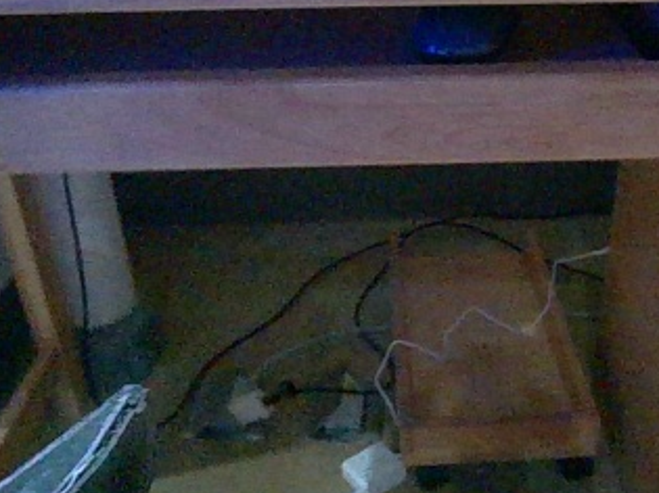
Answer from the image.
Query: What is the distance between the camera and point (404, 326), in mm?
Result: Approximately 1282 millimetres.
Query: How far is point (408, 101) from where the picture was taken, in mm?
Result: Approximately 397 millimetres.
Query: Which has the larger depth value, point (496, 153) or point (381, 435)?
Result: Point (381, 435).
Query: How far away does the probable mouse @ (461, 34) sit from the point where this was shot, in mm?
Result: Approximately 400 millimetres.
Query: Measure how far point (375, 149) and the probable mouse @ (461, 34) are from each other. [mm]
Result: Approximately 70 millimetres.
